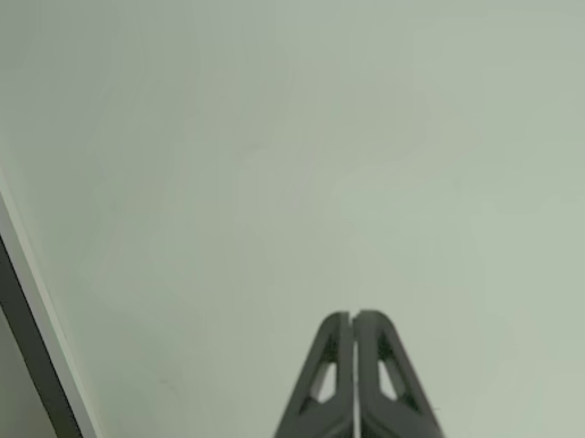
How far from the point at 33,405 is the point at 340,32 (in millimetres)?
687

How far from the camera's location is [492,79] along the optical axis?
1.934 ft

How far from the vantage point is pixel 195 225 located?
0.70 metres

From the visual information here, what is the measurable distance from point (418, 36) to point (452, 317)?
349 millimetres

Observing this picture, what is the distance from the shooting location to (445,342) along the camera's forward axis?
2.377 feet

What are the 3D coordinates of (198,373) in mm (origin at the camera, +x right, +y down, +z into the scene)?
(-135, 224, 792)

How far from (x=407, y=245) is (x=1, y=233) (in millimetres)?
505

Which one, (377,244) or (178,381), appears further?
(178,381)

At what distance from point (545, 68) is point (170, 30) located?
39.3 cm

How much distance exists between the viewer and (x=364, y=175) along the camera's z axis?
64.7 centimetres

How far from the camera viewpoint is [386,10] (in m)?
0.58

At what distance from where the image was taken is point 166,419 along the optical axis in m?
0.84

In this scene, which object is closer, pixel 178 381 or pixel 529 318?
pixel 529 318

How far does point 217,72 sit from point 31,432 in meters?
0.60

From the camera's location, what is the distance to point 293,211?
67.5 cm

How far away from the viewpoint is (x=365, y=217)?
66.8cm

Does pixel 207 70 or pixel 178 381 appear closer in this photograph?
pixel 207 70

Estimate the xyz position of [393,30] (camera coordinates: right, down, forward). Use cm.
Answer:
(10.5, -19.2, 58.4)

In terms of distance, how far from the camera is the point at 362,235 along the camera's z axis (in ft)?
2.22

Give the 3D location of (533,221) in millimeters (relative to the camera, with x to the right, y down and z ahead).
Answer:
(288, 2, 645)

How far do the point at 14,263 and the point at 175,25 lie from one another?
0.37m
